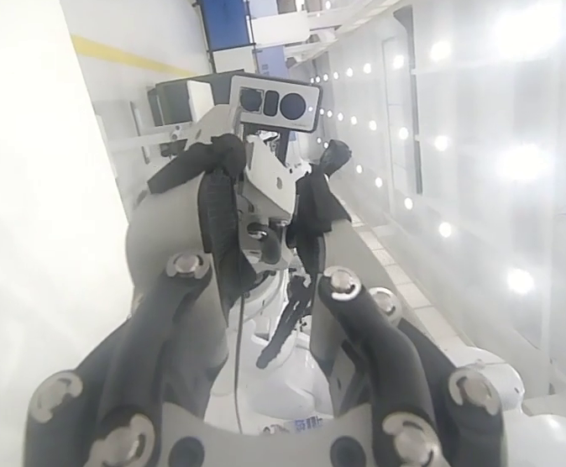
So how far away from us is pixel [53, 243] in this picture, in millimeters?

It's roughly 506 mm from the lens.

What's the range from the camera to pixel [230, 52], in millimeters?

It's 6219 mm away.

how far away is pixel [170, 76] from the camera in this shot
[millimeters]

Its depth is about 3917 mm.

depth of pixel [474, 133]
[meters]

Roughly 5.349 m.

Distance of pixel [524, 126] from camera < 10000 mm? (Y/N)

Y

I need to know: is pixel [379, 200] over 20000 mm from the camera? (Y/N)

N

